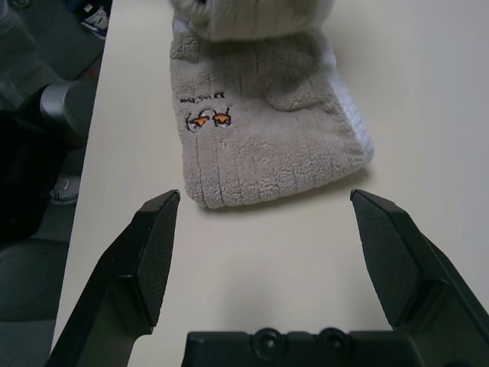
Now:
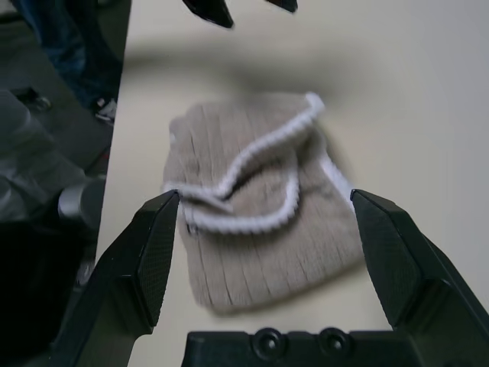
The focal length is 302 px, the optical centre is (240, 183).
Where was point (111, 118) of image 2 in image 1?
[99, 29]
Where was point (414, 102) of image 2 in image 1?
[432, 30]
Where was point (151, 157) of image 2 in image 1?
[150, 54]
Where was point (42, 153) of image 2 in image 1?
[21, 52]
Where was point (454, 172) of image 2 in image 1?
[455, 105]
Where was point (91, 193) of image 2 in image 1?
[79, 93]
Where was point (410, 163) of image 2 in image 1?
[415, 91]
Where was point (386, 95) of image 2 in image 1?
[405, 20]
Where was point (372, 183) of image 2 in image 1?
[374, 106]
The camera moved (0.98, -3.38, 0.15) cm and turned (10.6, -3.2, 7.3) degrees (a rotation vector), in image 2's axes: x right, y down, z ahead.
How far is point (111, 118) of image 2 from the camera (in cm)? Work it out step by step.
Same point in image 1: (99, 29)
Lens distortion: small
With the camera's turn undone = (99, 29) rotated by (-10.6, 3.2, -7.3) degrees = (114, 113)
Parallax in y = 113 − 118 = -5 px, too small to triangulate
Depth by eye ≈ 141.8 cm
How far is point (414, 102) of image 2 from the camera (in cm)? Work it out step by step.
Same point in image 1: (432, 30)
Lens distortion: small
With the camera's turn undone = (432, 30) rotated by (-10.6, 3.2, -7.3) degrees = (423, 68)
Parallax in y = 68 − 102 = -34 px
Pixels from centre = 68 − 183 = -115 px
Depth = (focal length × move down − pixels from centre × move ahead) ÷ parallax = (302 × (-3.38) − (-115) × 0.15) ÷ (-34) = (-1020.76 − (-17.25)) ÷ (-34) = -1003.51 ÷ (-34) = 29.5 cm
